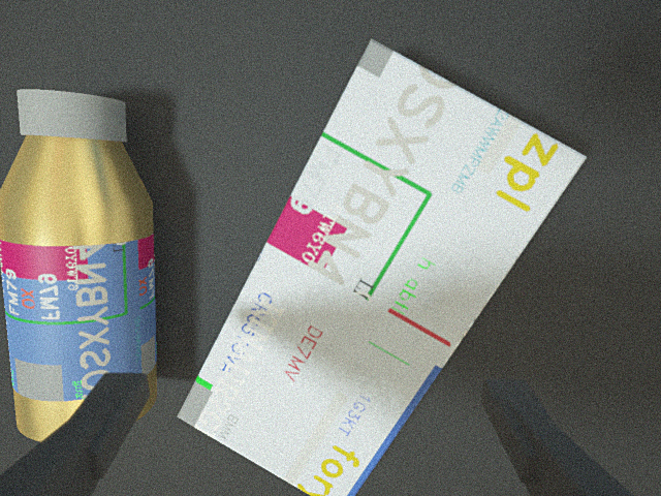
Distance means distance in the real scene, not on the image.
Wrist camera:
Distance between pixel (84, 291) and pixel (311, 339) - 0.072 m
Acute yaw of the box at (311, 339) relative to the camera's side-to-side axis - 61 degrees
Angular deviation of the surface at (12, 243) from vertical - 77 degrees
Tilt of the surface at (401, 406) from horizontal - 0 degrees
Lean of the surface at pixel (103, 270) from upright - 38 degrees
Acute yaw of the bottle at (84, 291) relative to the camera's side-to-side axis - 87 degrees
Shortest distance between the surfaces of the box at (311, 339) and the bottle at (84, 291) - 0.014 m
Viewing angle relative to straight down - 14 degrees
